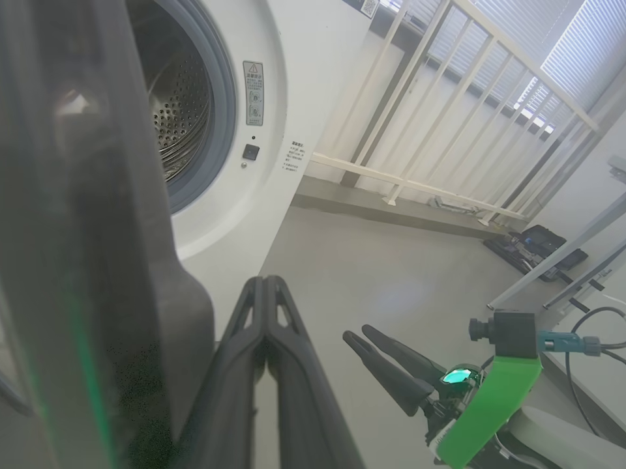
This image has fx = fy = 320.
- Could you work out the distance between the dark case @ 535,244 and the white railing @ 443,130? Tell me briefly.
- Around 0.91 metres, point to point.
- Where along the depth axis is the dark case @ 535,244, counting from the camera? Tell me briefly.
- Its depth is about 1.96 metres.
- What's the distance between the spot at 250,144 and the spot at 257,116? Tell me briefly.
- About 0.04 metres.
- how far is it the spot at 407,90 to the spot at 516,30
Tell me briefly.
- roughly 0.56 metres
- Report the point-to-point distance between the spot at 388,59 and the spot at 371,177. Tell me briefly.
- It's about 0.58 metres.
